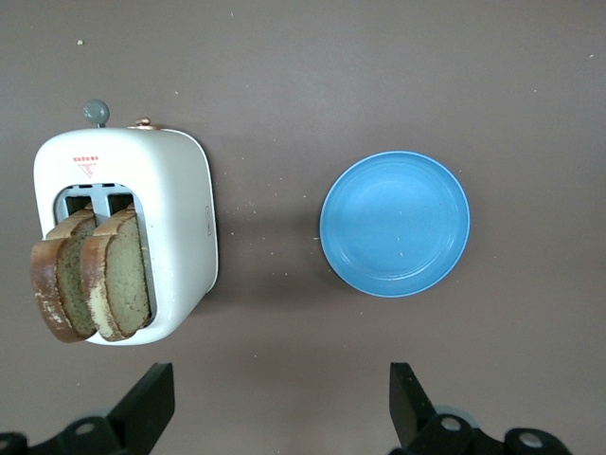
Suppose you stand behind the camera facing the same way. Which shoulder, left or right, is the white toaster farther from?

Right

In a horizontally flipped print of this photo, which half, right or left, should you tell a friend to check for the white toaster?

Right

